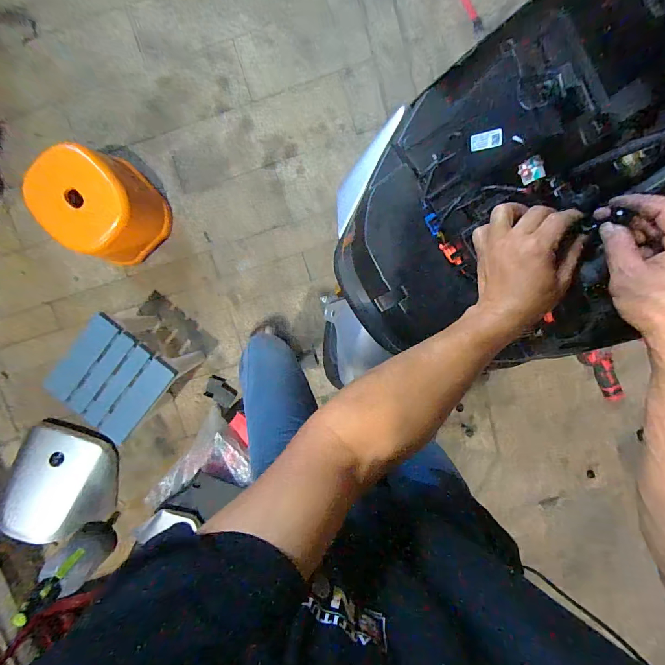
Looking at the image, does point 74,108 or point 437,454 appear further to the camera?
point 74,108

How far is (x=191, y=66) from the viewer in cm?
121.9

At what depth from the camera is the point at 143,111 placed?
130.0cm

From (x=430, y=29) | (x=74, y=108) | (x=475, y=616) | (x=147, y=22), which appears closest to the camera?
(x=475, y=616)

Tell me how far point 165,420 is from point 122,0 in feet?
4.55

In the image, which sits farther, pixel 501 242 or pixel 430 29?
pixel 430 29

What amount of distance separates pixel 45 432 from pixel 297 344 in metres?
0.95

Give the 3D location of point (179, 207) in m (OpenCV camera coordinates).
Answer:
(-0.513, -0.419, 1.240)

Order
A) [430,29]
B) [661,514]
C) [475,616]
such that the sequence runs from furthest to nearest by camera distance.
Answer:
[430,29], [661,514], [475,616]

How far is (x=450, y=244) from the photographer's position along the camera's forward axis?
1.482ft

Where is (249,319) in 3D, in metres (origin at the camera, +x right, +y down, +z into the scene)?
(-0.290, -0.044, 1.284)

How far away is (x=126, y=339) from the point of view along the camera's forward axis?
1.02 metres

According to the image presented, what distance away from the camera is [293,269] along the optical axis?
1.26 m

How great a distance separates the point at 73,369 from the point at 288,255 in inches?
27.63

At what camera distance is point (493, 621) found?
9.48 inches

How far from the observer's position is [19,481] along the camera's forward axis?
1190 millimetres

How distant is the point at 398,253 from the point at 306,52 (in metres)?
1.06

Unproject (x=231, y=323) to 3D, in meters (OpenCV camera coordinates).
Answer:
(-0.355, -0.031, 1.300)

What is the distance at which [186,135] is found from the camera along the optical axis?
1.24m

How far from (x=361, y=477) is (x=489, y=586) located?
0.11m

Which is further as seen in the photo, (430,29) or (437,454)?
(430,29)

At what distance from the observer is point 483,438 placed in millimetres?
1262

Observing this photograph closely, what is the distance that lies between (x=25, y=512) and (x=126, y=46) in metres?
1.61
